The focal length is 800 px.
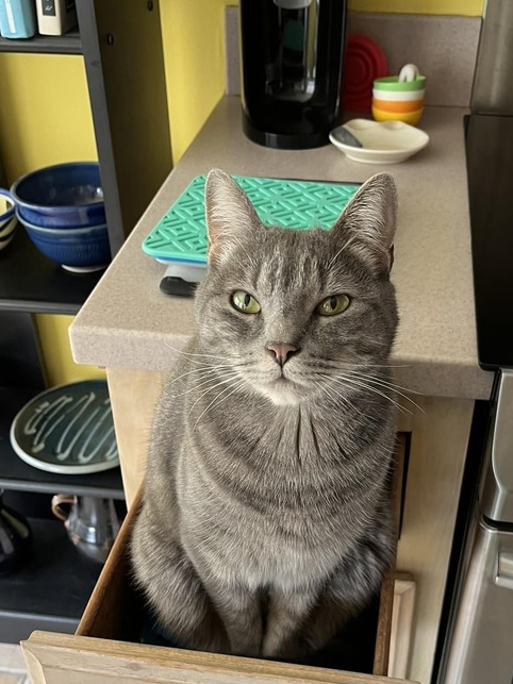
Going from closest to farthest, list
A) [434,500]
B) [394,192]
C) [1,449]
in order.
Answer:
[394,192]
[434,500]
[1,449]

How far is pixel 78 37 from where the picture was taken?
3.74 feet

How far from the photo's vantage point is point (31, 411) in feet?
5.39

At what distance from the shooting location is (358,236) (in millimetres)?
780

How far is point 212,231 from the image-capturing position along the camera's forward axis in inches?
32.6

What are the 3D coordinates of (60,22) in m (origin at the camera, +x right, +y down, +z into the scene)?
(-0.27, -0.43, 1.16)

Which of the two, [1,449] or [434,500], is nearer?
[434,500]

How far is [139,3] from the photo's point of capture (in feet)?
4.20

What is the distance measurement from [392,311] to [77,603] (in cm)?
117

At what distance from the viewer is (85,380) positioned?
1.75 metres

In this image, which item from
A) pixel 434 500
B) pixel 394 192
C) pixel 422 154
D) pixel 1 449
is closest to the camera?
pixel 394 192

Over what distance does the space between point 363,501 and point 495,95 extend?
875 millimetres

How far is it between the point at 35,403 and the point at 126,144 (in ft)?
2.16

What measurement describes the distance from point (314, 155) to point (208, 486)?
2.08ft

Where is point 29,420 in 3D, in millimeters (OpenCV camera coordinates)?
(-455, 160, 1616)

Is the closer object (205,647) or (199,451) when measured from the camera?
(199,451)

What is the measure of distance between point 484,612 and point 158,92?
38.9 inches

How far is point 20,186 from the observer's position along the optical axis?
143 centimetres

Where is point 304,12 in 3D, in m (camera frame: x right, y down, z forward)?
(0.07, -0.48, 1.23)

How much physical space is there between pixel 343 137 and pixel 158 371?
0.52 meters

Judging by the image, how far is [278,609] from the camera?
917mm

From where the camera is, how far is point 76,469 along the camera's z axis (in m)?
1.49

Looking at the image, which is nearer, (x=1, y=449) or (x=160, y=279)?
(x=160, y=279)
